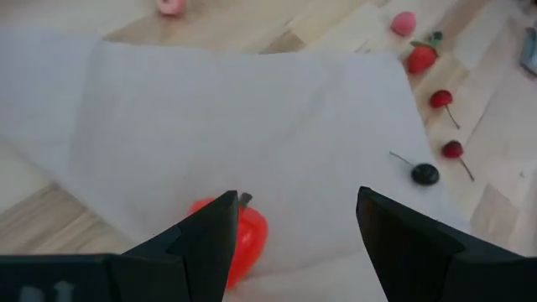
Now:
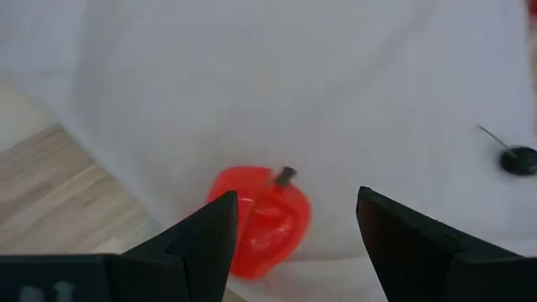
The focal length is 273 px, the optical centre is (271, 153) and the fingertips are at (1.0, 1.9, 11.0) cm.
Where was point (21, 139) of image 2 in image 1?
[20, 199]
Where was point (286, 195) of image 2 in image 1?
[246, 213]
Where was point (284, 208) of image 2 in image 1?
[247, 223]
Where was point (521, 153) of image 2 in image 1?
[422, 168]
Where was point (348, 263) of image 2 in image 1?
[307, 272]
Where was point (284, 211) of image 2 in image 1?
[246, 226]
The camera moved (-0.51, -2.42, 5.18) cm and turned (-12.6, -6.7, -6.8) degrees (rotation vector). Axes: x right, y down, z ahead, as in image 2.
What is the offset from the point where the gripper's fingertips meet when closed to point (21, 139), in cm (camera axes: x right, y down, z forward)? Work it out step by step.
Match in image 1: (20, 199)
Lens distortion: small
With the camera's turn undone = (20, 199) rotated by (12.6, 6.7, 6.8) degrees = (74, 112)
Parallax in x = 74 − 21 = 53 px
Pixels from centre = 74 − 271 = -197 px
Depth = (focal length × move right − pixels from centre × move ahead) ÷ parallax = (273 × (-0.51) − (-197) × 5.18) ÷ 53 = (-139.23 − (-1020.46)) ÷ 53 = 881.23 ÷ 53 = 16.6 cm
Right of the camera ≈ -15.5 cm
Down from the camera ≈ -0.9 cm
Offset = (right, down, depth) − fingertips = (-15.5, -0.9, 16.6) − (1.0, 1.9, 11.0) = (-16.5, -2.8, 5.6) cm
Would the fingertips close on that exact spot? no
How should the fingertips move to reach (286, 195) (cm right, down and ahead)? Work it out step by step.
Match in image 1: (246, 213)
Lens distortion: small
With the camera's turn undone = (246, 213) rotated by (12.6, 6.7, 6.8) degrees = (275, 151)
Parallax in y = 151 − 195 = -44 px
Pixels from centre = 151 − 153 = -2 px
Depth = (focal length × move down − pixels from centre × move ahead) ÷ parallax = (273 × (-2.42) − (-2) × 5.18) ÷ (-44) = (-660.66 − (-10.36)) ÷ (-44) = -650.3 ÷ (-44) = 14.8 cm
Right of the camera = (x − centre x) × depth ÷ focal length = (286 − 271) × 14.8 ÷ 273 = 0.8 cm
Down from the camera = (y − centre y) × depth ÷ focal length = (195 − 153) × 14.8 ÷ 273 = 2.3 cm
Offset = (right, down, depth) − fingertips = (0.8, 2.3, 14.8) − (1.0, 1.9, 11.0) = (-0.2, 0.4, 3.8) cm
Would the fingertips close on that exact spot? no
